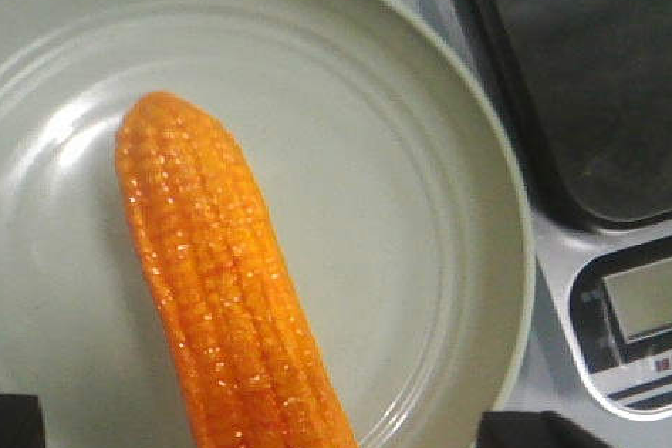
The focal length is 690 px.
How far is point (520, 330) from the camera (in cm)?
20.3
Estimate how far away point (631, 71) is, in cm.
21.4
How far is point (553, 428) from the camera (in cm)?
9.8
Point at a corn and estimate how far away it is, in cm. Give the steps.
Pixel: (273, 437)
Endpoints: (170, 343), (299, 304)
Size in the image = sqrt((299 - 170)^2 + (343 - 304)^2) = 135 px
Actual size ≈ 3.6 cm
Depth = focal length * actual size / size in the image = 690 * 3.6 / 135 = 18.4 cm
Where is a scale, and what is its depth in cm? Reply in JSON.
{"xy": [598, 70], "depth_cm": 21.3}
